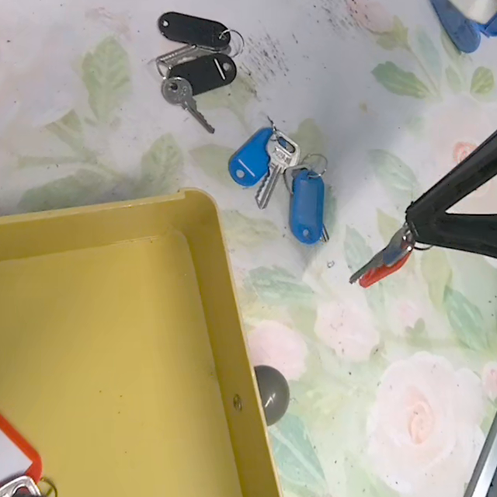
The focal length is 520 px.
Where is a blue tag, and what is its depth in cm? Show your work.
Pixel: (307, 204)
Opposite edges: (306, 244), (308, 169)
Size in pixels = √((308 - 306)² + (244 - 169)²) = 75 px
Actual size ≈ 4.7 cm
Distance from the camera = focal length · actual size / size in pixels = 520 · 4.7 / 75 = 32.6 cm
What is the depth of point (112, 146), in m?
0.308
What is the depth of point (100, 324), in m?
0.273
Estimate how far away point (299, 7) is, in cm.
40.3
